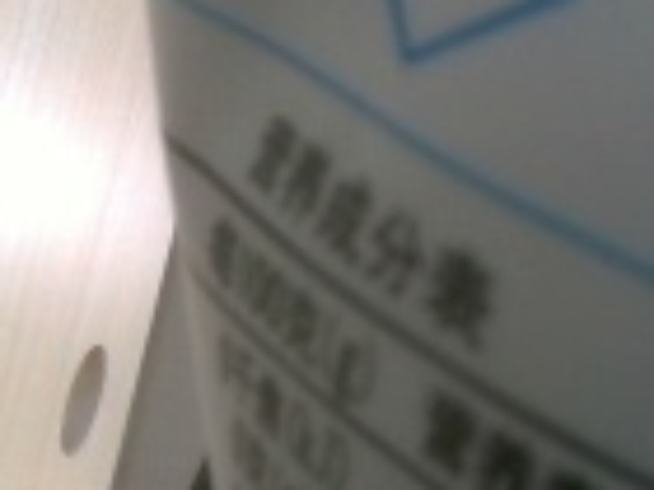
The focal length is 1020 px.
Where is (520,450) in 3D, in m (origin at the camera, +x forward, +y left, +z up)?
(0.052, -0.010, -0.011)

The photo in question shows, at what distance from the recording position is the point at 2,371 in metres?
0.333

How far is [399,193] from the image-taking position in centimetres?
5.4

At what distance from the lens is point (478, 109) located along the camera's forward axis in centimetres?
5.2

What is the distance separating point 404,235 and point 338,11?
1.3cm

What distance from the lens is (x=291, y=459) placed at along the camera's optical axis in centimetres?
6.0

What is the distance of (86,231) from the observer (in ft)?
1.279

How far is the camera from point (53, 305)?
0.371 m

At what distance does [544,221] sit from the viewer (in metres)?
0.050

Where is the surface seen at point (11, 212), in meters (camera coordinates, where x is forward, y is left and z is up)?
(0.320, 0.094, 0.009)

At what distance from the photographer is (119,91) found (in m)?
0.394

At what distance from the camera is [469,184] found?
0.171 feet

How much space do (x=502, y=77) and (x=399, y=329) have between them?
14 mm

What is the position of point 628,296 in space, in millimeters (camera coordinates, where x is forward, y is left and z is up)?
(49, -15, -3)
